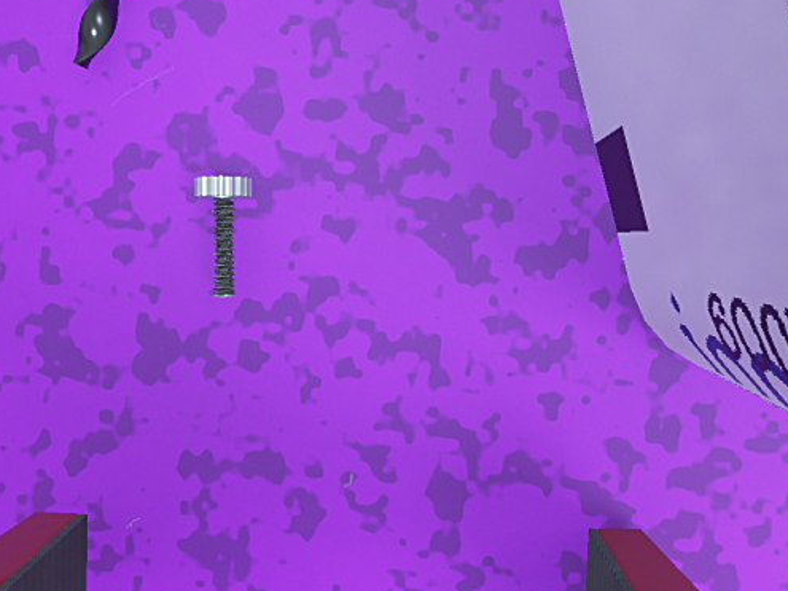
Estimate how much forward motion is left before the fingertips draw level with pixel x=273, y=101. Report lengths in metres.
0.009
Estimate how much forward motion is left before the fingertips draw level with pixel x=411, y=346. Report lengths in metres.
0.006
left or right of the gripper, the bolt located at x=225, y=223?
left
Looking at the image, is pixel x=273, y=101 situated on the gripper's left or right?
left
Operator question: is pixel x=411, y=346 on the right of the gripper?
Yes
